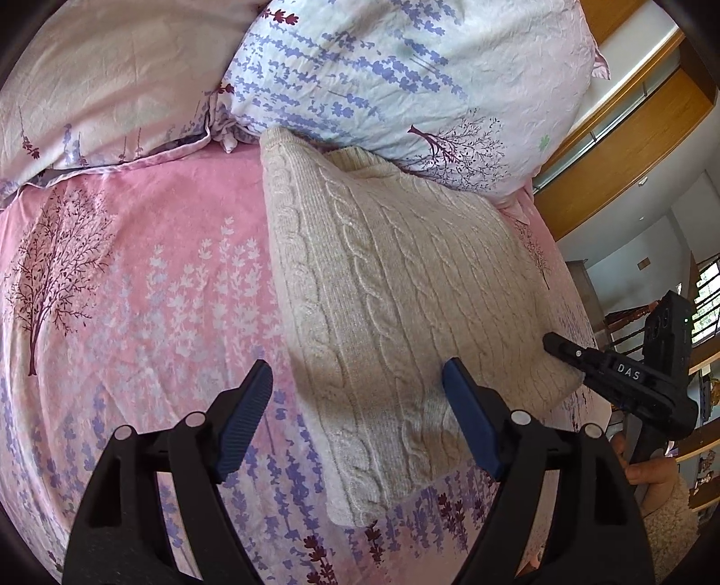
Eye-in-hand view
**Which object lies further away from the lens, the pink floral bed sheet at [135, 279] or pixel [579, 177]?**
Pixel [579, 177] is further.

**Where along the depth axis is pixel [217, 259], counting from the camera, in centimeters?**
Approximately 14 centimeters.

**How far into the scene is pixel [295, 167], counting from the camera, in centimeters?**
15 centimeters, roughly.

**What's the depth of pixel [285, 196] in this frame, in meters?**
Its depth is about 0.14 meters.

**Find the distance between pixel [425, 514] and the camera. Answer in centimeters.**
Pixel [425, 514] sits about 13 centimeters away.

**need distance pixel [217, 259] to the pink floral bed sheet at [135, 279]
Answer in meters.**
My estimate is 0.05 meters.

